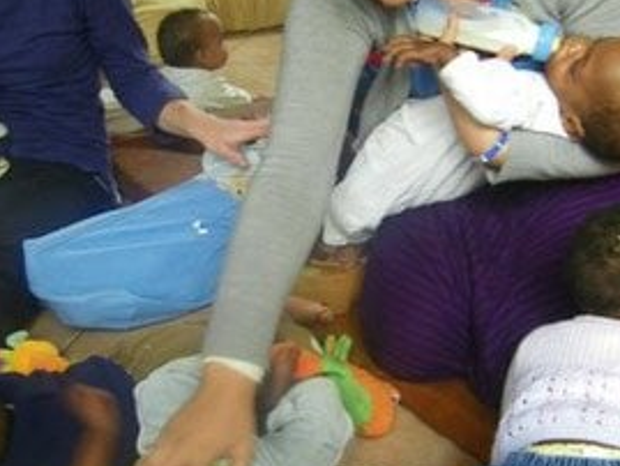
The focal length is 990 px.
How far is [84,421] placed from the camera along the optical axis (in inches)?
50.4

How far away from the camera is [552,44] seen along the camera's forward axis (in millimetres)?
1386

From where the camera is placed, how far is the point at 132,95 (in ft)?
6.24

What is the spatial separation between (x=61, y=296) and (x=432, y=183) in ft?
2.24

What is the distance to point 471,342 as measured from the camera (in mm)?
1499

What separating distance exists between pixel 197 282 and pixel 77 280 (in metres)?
0.21

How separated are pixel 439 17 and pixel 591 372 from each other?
56cm

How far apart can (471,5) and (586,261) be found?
1.36 feet

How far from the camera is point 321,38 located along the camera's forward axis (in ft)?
4.51

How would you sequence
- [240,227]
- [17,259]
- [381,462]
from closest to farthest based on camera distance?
[240,227]
[381,462]
[17,259]

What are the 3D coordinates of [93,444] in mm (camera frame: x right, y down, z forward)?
(-277, 271, 1279)

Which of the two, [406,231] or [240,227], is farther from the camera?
[406,231]

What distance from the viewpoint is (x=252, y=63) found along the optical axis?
3118 mm

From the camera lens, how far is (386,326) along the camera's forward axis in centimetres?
156

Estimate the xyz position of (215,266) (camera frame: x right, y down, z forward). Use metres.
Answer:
(-0.17, 0.06, 1.77)

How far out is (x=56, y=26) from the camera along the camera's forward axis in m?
1.80

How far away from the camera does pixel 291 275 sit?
1199 mm

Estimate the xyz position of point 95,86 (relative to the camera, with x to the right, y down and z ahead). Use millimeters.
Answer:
(-408, -279, 1921)

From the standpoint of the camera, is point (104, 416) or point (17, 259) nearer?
point (104, 416)

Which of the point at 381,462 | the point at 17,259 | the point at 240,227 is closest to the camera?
the point at 240,227

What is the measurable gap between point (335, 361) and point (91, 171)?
675 mm

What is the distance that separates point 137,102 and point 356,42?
2.09 ft

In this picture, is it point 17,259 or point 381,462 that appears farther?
point 17,259
